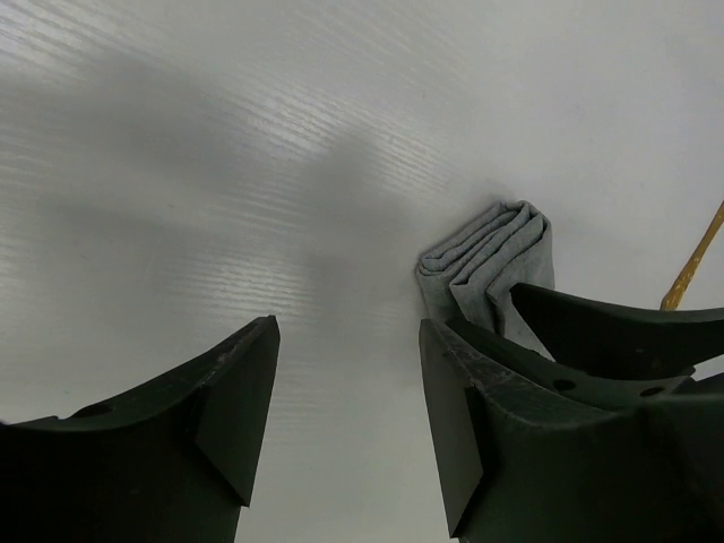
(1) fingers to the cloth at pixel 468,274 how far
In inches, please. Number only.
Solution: 4.5
